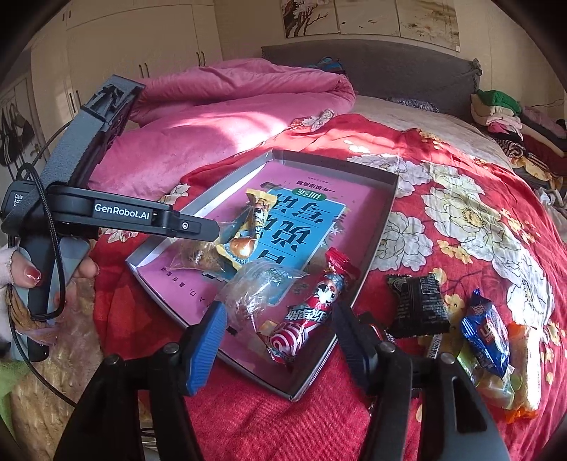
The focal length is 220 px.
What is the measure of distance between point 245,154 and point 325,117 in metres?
0.338

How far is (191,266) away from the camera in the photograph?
0.205 meters

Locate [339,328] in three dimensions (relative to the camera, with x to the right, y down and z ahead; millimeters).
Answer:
(29, 40, 100)

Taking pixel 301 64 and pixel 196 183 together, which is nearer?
pixel 196 183

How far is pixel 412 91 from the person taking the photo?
120.7 centimetres

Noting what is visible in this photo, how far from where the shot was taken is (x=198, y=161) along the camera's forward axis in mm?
383

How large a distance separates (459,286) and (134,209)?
26.9 centimetres

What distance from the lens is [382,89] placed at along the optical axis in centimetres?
134.8

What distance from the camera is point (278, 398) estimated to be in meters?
0.131

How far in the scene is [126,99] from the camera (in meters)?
0.093

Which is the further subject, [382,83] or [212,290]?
[382,83]

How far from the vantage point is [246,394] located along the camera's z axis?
13.3 cm

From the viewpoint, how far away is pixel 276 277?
16.5 cm

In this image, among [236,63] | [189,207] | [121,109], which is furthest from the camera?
[236,63]

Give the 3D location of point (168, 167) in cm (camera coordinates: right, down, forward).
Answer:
(-21.2, -15.1, 34.9)

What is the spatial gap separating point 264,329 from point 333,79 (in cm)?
98.5

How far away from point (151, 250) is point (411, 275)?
0.942 feet
